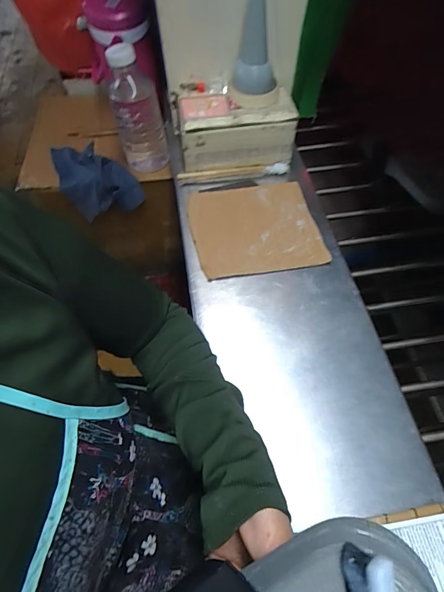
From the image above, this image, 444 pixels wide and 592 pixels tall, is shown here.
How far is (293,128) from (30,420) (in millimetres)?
576

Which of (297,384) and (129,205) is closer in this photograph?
(297,384)

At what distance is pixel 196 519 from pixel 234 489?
19.6 cm

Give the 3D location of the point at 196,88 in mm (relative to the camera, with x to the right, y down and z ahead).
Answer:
(-44, -364, 639)

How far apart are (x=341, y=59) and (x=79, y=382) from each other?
82.1 centimetres

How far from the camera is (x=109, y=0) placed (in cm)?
68.0

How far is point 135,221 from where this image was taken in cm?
93.6

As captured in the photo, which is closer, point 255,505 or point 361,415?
point 255,505

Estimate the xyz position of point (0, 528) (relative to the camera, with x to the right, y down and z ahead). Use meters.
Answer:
(-0.112, 0.117, 0.184)

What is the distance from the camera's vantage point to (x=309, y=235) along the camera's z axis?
56.4 centimetres

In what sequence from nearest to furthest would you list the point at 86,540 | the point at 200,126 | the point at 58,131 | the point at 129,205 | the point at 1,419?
the point at 1,419
the point at 86,540
the point at 200,126
the point at 129,205
the point at 58,131

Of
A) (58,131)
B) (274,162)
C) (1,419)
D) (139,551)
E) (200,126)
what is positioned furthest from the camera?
(58,131)

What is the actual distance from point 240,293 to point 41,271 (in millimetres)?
331

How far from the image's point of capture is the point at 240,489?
248 millimetres

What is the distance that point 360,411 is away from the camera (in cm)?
42.8

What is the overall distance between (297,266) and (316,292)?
1.91 inches

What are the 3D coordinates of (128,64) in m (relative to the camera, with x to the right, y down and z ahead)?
(-0.162, -0.401, 0.631)

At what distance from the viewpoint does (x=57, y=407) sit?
0.220 m

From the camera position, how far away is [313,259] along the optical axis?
0.541 m

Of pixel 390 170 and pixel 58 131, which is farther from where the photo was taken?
pixel 58 131

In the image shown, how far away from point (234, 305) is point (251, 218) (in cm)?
15.4

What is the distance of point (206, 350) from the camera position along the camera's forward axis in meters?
0.373

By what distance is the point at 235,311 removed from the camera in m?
0.503
